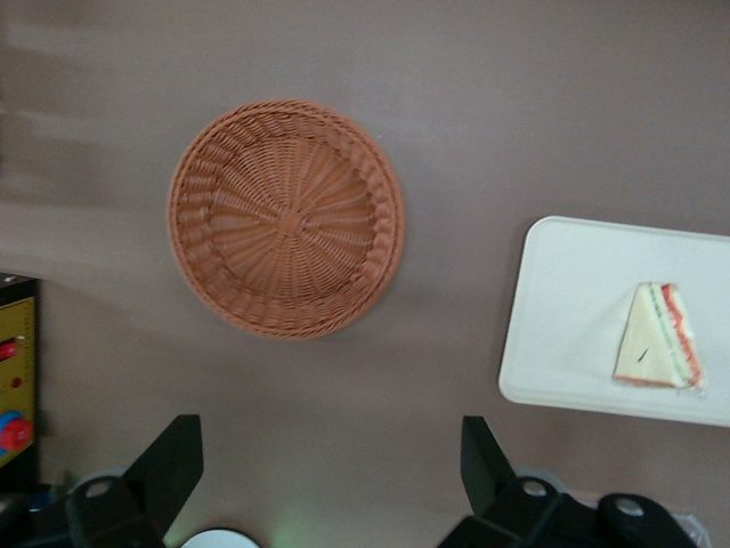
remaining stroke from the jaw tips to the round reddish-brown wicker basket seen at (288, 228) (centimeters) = 43.6
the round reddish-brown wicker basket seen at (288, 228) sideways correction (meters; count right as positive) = -0.091
